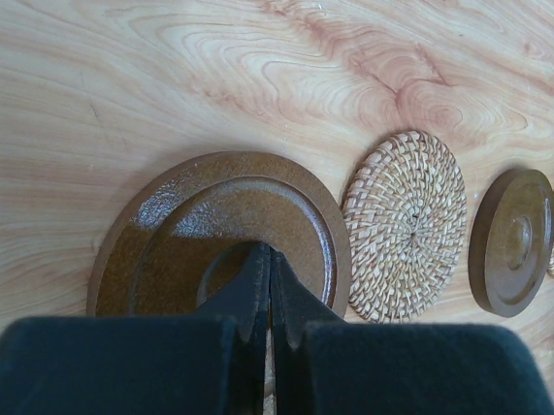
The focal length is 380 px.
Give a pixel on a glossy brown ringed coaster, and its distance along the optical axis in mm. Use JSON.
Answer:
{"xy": [216, 225], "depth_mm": 134}

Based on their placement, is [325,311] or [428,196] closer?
[325,311]

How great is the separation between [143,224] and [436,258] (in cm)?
17.4

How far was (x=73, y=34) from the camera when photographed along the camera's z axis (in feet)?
0.358

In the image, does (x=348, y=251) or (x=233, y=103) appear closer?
(x=233, y=103)

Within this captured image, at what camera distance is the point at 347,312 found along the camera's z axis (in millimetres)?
192

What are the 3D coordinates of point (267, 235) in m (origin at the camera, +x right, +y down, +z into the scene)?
(-0.004, 0.011, 0.147)

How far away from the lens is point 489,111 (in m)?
0.248

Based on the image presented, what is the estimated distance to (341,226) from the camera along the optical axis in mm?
168

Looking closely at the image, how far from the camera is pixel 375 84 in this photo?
18.4cm

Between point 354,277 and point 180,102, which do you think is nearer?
point 180,102

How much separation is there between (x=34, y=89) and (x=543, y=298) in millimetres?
405

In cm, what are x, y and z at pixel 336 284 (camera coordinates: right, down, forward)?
(2.6, 3.5, 17.0)

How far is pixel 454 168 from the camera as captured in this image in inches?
8.78

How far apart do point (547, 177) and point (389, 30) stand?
22.2 cm

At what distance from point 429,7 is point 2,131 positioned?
0.666ft

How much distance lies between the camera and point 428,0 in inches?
7.83

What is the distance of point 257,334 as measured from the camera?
73 mm
